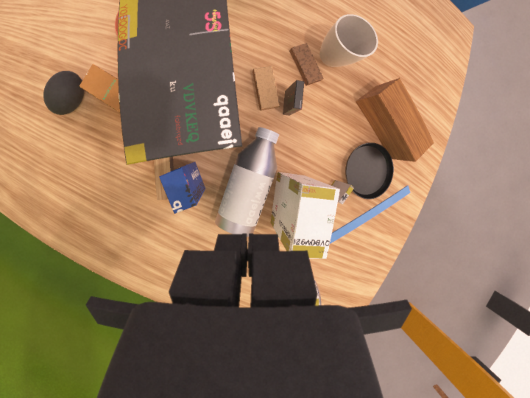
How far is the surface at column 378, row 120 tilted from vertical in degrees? 0 degrees
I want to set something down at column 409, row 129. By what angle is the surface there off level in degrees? 0 degrees
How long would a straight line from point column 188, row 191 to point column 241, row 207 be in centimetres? 8.5 cm
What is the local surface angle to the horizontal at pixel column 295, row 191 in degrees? 90 degrees
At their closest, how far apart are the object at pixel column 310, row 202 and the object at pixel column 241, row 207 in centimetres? 0.8 cm
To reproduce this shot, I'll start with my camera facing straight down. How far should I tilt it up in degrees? 14 degrees
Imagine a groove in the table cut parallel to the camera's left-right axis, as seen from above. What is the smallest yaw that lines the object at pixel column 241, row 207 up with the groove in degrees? 70 degrees
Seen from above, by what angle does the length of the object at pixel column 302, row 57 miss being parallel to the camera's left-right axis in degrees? 66 degrees
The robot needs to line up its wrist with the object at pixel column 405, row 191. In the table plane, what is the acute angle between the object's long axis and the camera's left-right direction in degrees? 27 degrees
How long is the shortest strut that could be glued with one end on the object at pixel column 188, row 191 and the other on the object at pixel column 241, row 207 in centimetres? 2.7 cm
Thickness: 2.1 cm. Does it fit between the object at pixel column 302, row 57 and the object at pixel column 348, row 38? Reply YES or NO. NO
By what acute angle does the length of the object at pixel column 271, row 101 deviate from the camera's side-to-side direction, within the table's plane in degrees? 79 degrees
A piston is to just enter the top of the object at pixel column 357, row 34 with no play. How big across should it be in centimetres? 5.7 cm
